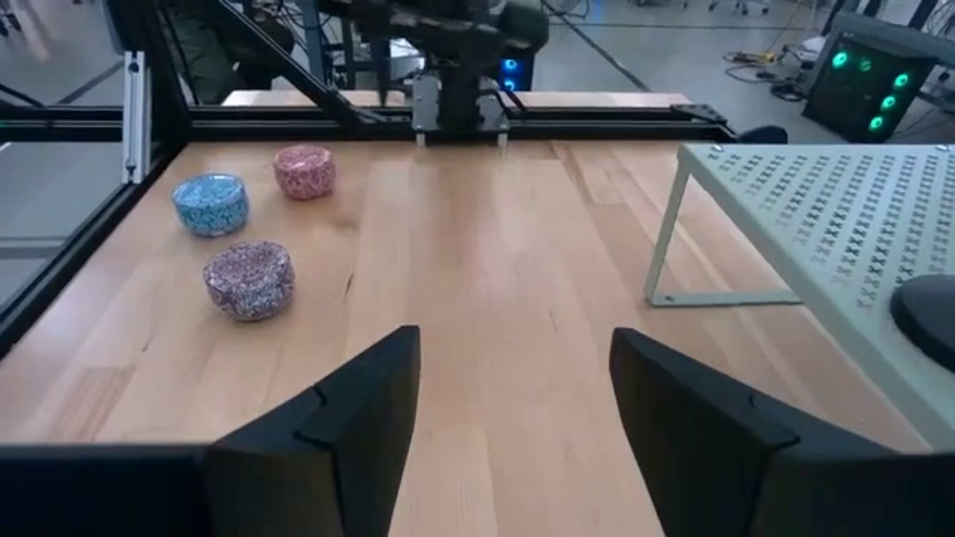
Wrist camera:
Seen from the wrist camera, the round blue patterned tin near (211, 199) is offset from the fingertips by 25.2 centimetres left.
The forward offset of the round blue patterned tin near (211, 199) from the gripper's fingertips along the tool axis is 33.5 centimetres.
